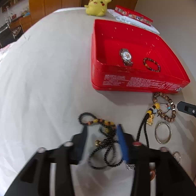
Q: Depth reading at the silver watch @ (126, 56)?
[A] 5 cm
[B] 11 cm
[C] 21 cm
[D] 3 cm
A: [C] 21 cm
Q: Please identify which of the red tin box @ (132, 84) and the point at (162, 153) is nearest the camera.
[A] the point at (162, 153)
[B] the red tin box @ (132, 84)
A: [A] the point at (162, 153)
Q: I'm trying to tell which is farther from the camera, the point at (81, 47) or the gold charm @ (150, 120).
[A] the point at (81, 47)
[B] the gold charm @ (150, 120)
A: [A] the point at (81, 47)
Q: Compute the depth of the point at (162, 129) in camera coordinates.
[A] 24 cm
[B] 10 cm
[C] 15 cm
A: [C] 15 cm
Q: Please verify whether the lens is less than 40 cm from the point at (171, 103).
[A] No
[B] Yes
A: [B] Yes
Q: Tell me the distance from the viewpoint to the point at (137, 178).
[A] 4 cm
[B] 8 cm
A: [A] 4 cm
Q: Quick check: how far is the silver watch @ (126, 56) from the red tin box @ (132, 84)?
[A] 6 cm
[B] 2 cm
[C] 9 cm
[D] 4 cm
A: [C] 9 cm
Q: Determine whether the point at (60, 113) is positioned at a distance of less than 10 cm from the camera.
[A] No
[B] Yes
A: [A] No
